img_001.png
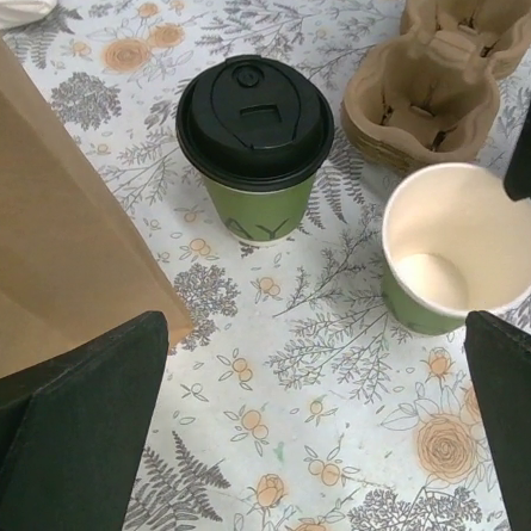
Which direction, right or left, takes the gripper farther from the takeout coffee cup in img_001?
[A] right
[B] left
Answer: B
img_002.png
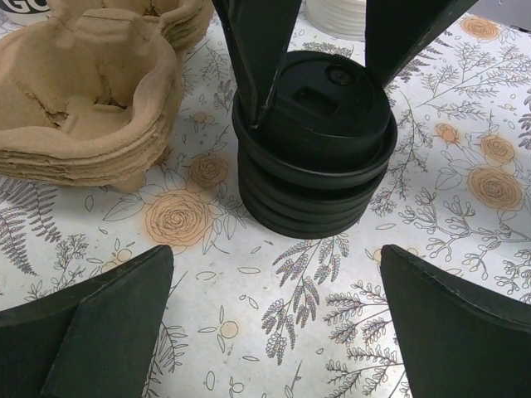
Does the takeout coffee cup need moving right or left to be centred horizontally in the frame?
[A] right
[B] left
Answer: A
